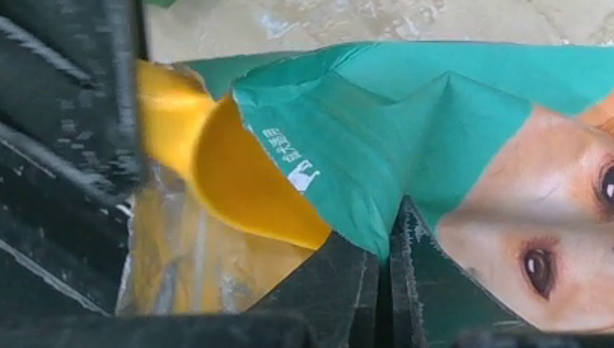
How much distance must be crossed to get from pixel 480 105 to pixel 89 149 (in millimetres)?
102

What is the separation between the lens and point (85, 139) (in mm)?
177

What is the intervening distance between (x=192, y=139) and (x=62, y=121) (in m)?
0.032

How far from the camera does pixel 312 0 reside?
0.386 metres

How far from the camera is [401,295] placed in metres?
0.091

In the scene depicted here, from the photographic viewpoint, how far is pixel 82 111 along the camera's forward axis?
0.173 meters

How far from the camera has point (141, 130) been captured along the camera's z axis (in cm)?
18.1

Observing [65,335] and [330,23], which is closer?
[65,335]

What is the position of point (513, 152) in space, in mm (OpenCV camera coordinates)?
(54, -6, 166)

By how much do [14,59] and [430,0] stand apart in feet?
0.867

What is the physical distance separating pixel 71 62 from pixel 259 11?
239mm

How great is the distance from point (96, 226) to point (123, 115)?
0.268 m

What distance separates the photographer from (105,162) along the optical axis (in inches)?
7.15

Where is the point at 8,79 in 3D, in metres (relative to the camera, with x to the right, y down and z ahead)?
(-0.071, -0.023, 0.165)

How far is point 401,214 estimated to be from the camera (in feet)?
0.435

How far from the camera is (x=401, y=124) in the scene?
146 mm

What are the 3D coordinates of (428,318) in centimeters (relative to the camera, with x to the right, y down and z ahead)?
(1.5, 1.8, 8.1)

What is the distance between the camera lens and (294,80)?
0.485 feet

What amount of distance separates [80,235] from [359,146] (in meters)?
0.331
